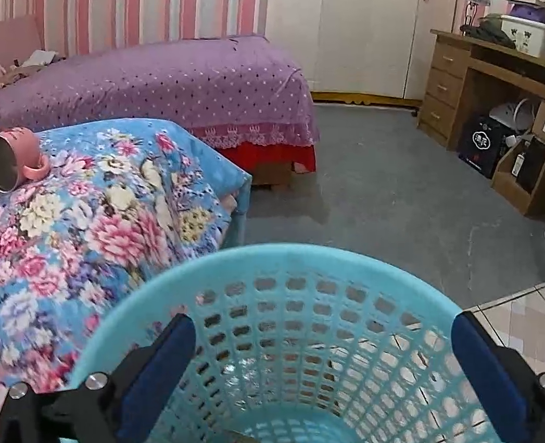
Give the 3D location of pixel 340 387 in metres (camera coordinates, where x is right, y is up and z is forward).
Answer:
(0.063, -0.168, 0.288)

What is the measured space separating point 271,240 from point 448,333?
867 millimetres

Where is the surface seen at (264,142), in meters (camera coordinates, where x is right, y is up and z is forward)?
(-0.032, 0.264, 1.054)

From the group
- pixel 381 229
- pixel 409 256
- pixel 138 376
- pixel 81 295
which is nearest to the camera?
pixel 138 376

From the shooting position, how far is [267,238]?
104.5cm

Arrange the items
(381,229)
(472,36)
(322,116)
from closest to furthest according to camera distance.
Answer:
(381,229) → (472,36) → (322,116)

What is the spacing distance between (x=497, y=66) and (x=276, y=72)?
3.931ft

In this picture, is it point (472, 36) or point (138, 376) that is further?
point (472, 36)

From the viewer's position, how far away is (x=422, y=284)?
0.652 ft

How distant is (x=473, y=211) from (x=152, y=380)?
1429mm

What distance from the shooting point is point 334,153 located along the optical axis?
1607mm

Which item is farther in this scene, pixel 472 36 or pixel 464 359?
pixel 472 36

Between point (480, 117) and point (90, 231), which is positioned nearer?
point (90, 231)

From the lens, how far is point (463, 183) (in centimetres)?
140.8

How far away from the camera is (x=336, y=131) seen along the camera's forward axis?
1.878 m

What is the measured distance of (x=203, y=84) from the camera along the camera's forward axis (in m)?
0.933

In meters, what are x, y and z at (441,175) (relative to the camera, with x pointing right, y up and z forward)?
(0.852, 0.236, 1.458)

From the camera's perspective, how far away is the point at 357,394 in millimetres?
276

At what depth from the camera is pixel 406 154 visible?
1656 millimetres

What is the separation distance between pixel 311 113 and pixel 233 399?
35.85 inches

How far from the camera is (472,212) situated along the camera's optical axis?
1190 mm

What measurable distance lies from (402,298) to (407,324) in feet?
0.072

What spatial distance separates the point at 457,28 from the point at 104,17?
313.8 cm
